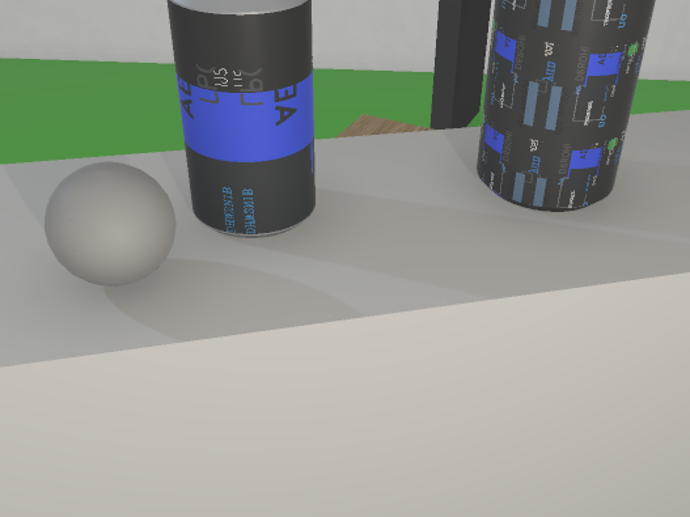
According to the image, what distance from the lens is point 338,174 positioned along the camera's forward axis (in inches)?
19.00

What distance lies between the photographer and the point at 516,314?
1.279ft

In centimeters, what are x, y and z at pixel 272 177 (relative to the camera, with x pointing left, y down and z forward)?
(3.5, -4.0, 40.3)

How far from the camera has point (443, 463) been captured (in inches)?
17.34

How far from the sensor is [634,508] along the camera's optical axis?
1.673ft

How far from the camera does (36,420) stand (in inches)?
14.22

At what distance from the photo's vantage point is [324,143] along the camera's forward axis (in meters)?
0.517

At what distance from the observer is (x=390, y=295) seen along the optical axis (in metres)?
0.383

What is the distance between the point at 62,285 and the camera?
0.389 m

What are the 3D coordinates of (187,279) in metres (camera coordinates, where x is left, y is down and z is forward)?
(0.075, 0.010, 0.393)

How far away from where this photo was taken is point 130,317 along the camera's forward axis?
1.211 feet

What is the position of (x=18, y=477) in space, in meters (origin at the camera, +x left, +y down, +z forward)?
(0.148, 0.100, 0.377)
